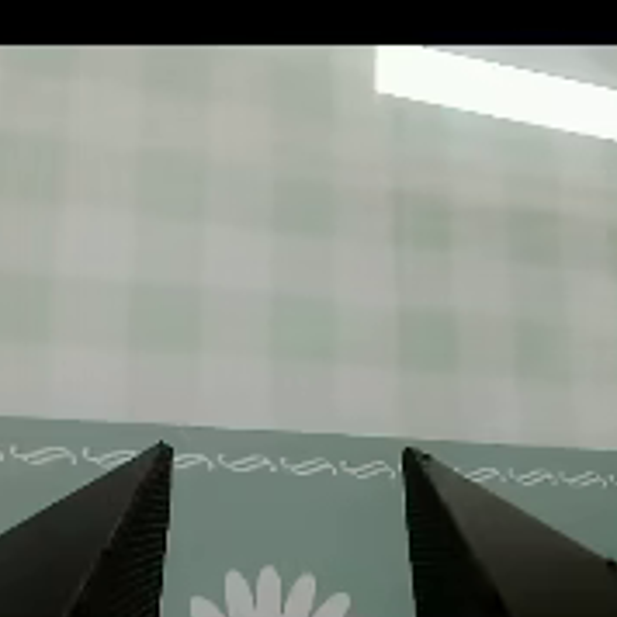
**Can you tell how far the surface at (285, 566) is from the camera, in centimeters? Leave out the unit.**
43.1

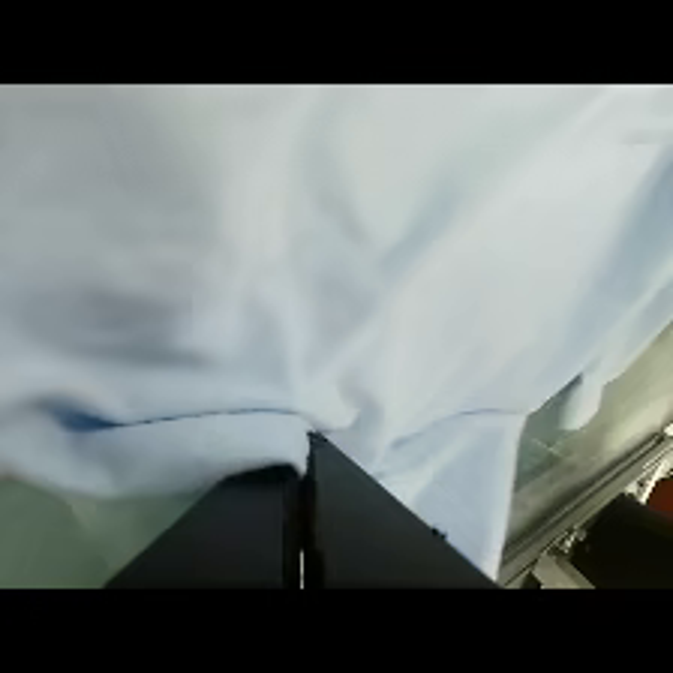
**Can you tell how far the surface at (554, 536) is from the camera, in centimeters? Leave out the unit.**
51.7

